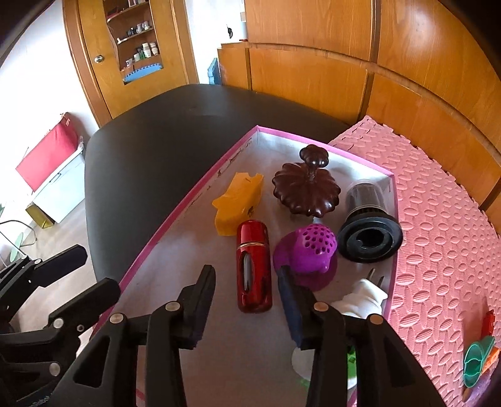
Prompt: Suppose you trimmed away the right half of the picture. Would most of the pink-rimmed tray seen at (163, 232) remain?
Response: yes

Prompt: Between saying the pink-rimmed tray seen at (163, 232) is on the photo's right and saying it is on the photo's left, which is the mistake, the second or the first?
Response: the first

